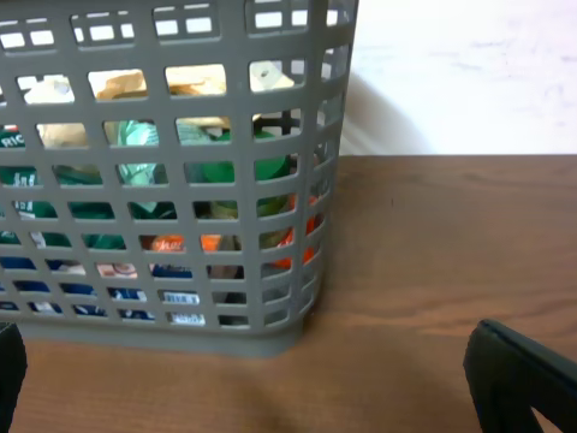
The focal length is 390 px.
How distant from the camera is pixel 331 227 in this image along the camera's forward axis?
1.484 ft

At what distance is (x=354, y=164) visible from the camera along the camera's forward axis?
1.972 ft

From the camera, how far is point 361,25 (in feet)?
1.723

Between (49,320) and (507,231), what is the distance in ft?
1.470

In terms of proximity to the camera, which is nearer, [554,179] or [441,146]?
[554,179]

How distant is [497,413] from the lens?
0.295ft

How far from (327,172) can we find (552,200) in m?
0.393

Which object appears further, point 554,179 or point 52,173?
point 554,179

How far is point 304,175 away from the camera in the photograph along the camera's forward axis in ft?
0.655

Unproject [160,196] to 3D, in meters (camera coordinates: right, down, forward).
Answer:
(-0.067, -0.010, 0.199)

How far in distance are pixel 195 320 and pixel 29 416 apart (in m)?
0.135

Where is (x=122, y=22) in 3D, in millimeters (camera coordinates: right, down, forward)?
(-170, -198, 380)

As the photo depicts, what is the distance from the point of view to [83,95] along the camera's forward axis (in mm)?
166

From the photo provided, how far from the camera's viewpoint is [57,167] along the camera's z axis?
20.9 cm

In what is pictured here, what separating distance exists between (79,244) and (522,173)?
0.549m

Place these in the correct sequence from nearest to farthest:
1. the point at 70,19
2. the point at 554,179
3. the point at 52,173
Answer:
the point at 70,19 → the point at 52,173 → the point at 554,179

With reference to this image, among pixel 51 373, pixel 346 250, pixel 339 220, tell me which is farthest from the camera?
pixel 339 220

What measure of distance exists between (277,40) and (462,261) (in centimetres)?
31.7

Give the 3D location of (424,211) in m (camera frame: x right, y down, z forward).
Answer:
(0.160, -0.007, 0.476)

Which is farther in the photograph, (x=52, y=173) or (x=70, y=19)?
(x=52, y=173)

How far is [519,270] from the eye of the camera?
38.0 centimetres

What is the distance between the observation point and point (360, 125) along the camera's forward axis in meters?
0.602

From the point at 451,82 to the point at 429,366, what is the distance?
413 millimetres
